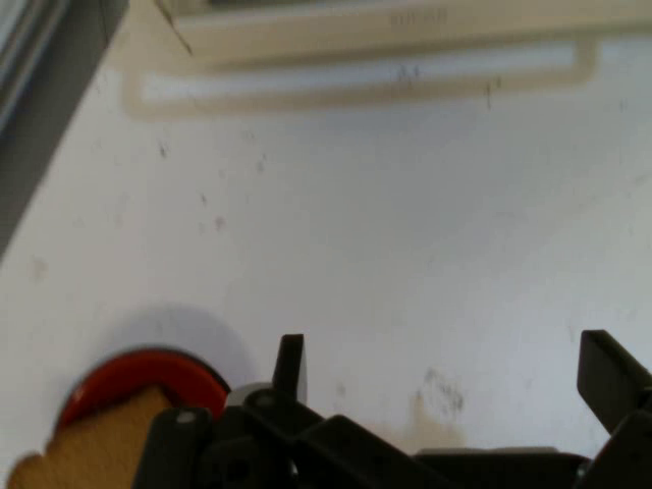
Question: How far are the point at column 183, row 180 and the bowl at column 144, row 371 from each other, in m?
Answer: 0.173 metres

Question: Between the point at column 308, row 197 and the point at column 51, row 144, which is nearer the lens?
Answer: The point at column 308, row 197

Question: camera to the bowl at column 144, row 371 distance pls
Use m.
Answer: 0.484 metres

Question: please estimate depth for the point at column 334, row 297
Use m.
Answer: 0.504 metres

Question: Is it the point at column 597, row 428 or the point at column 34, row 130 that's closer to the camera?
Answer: The point at column 597, row 428

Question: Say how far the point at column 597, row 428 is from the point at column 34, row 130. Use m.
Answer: 0.576 metres

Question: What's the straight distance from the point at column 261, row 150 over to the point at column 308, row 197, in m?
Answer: 0.064 metres

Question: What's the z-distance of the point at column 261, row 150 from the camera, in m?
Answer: 0.549 metres

